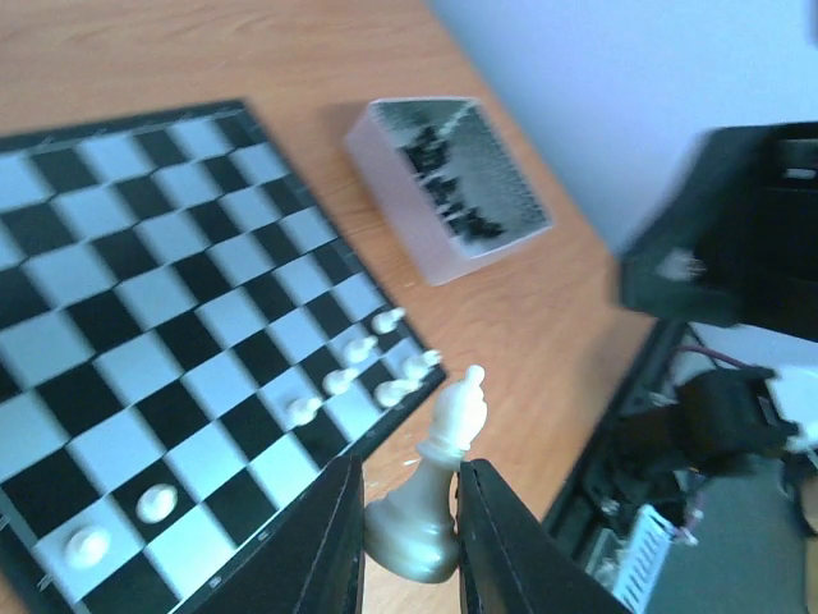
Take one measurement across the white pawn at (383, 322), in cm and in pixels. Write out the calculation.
True span ~ 2.7 cm
Endpoints: (372, 327), (404, 315)
Span in the image = sqrt((404 - 372)**2 + (327 - 315)**2) = 34 px
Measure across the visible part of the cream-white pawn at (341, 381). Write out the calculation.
True span ~ 2.2 cm
Endpoints: (323, 386), (354, 378)
Span in the image = sqrt((354 - 323)**2 + (386 - 378)**2) = 32 px
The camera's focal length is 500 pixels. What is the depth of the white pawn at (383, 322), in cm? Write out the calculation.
Depth = focal length * true span / span in the image = 500 * 2.7 / 34 = 39.7 cm
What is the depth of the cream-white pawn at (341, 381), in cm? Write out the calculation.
Depth = focal length * true span / span in the image = 500 * 2.2 / 32 = 34.4 cm
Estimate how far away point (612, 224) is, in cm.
73.9
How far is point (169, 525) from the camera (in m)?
0.251
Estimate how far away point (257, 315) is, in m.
0.330
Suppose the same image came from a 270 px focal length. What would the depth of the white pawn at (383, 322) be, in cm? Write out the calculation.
Depth = focal length * true span / span in the image = 270 * 2.7 / 34 = 21.4 cm
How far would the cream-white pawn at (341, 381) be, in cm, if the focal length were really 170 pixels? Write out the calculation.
Depth = focal length * true span / span in the image = 170 * 2.2 / 32 = 11.7 cm
